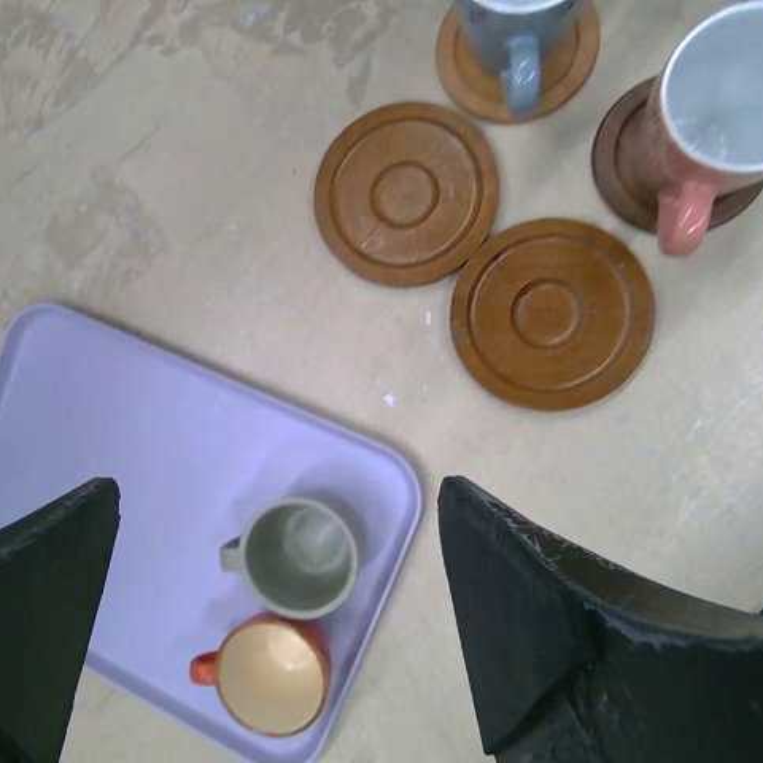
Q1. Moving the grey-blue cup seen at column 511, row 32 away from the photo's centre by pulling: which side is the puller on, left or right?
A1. Right.

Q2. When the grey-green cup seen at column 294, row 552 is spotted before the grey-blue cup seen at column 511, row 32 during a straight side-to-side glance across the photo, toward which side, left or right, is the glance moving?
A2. Right.

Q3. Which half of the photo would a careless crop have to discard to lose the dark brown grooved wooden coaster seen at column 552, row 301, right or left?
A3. Right.

